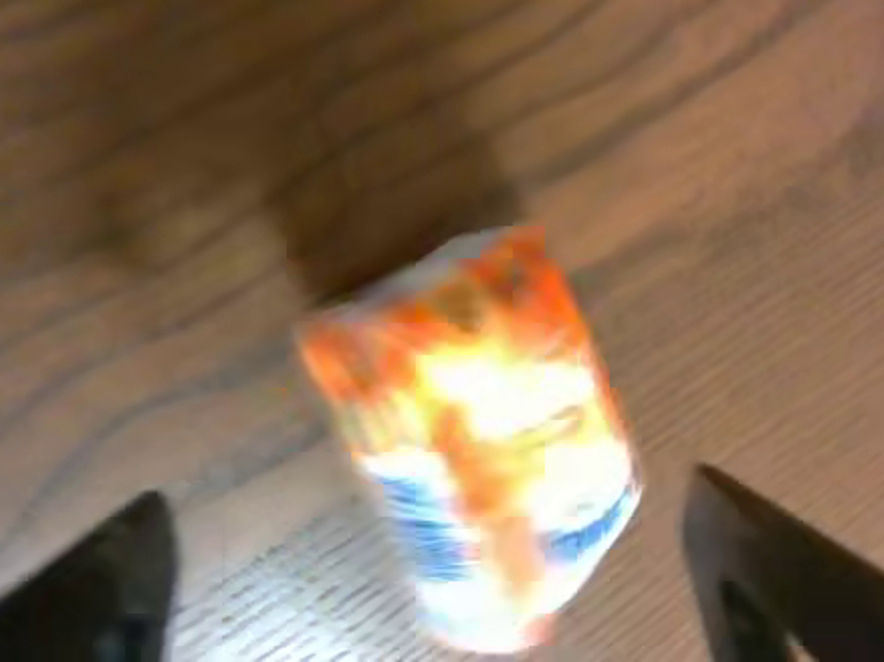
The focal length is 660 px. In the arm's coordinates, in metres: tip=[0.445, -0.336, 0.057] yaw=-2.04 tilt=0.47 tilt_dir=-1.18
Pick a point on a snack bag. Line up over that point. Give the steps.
Snack bag: at (453, 362)
Going straight down, the gripper lands at: (325, 421)
Error right in the image ≈ 0.018 m
Error up in the image ≈ 0.020 m
Image right, in the arm's axes = (cos(yaw), sin(yaw)) = (cos(-2.04), sin(-2.04)) = (-0.452, -0.892)
Image up, in the arm's axes = (-sin(yaw), cos(yaw)) = (0.892, -0.452)
Move = error right × image right + error up × image up = 0.018 × (-0.452, -0.892) + 0.020 × (0.892, -0.452) = (0.010, -0.025) m
Goal = tip + move = (0.445, -0.336) + (0.010, -0.025) = (0.455, -0.361) m
Length of the move = √(0.010² + (-0.025)²) = 0.027 m
Lined up before moving (within 0.02 m)? 0.027 ≥ 0.02, so no
